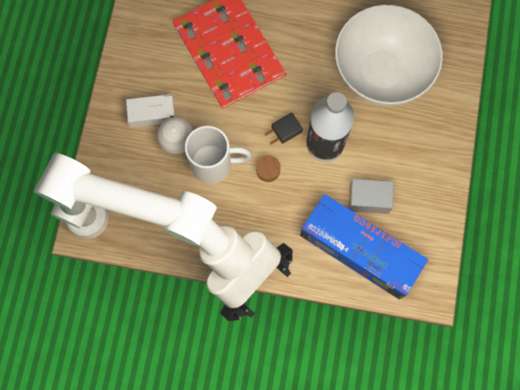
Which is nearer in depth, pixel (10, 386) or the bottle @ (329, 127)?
bottle @ (329, 127)
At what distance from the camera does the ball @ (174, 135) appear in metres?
1.28
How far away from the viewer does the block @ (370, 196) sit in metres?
1.27
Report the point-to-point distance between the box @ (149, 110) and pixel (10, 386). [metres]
1.02
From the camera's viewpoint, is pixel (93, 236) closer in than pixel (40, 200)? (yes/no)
Yes
